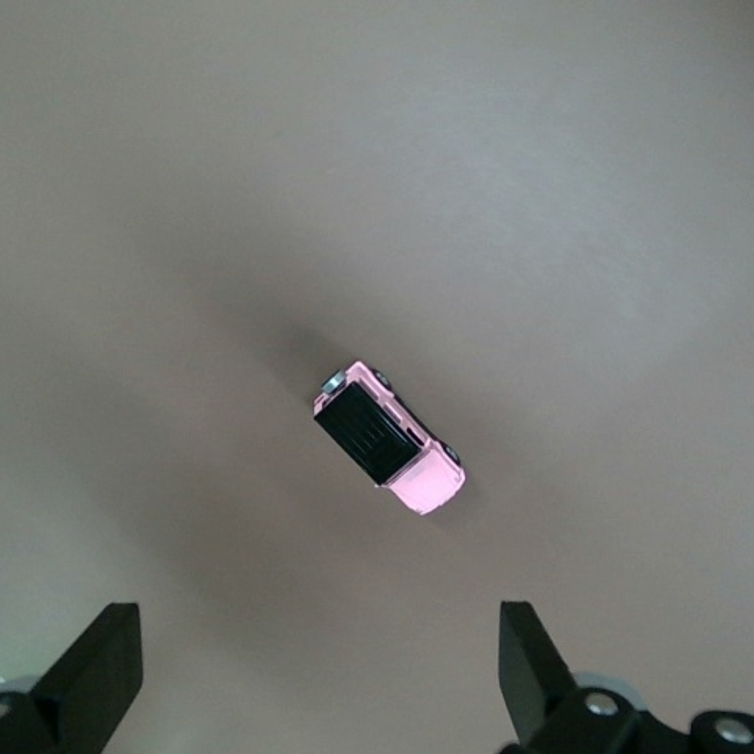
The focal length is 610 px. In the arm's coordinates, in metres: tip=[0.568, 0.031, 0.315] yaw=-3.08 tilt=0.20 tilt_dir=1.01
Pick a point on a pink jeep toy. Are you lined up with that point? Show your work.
Pink jeep toy: at (360, 409)
Where the gripper would land: (395, 360)
Offset right in the image ≈ -0.022 m
Offset up in the image ≈ -0.024 m
Image right, in the arm's axes = (cos(yaw), sin(yaw)) = (cos(-3.08), sin(-3.08)) = (-0.998, -0.062)
Image up, in the arm's axes = (-sin(yaw), cos(yaw)) = (0.062, -0.998)
Move = offset right * image right + offset up * image up = -0.022 * (-0.998, -0.062) + (-0.024) * (0.062, -0.998) = (0.020, 0.025) m
Target = tip + move = (0.568, 0.031) + (0.020, 0.025) = (0.588, 0.056) m
Length of the move = sqrt(0.020^2 + 0.025^2) = 0.032 m
Lined up (within 0.02 m)? 0.032 >= 0.02, so no
